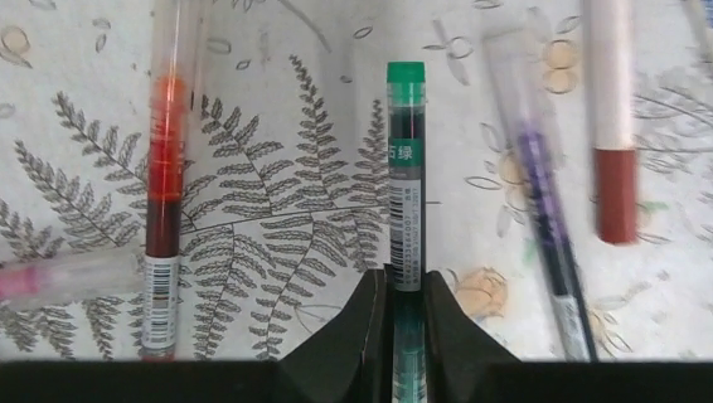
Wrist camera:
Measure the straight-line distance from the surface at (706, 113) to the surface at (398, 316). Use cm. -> 12.0 cm
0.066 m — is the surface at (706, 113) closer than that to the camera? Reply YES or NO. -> NO
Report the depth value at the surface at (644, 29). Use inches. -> 6.2 in
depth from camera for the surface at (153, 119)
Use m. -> 0.172 m
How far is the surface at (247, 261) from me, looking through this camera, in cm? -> 17.9 cm
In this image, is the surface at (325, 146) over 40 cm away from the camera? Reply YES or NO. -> NO
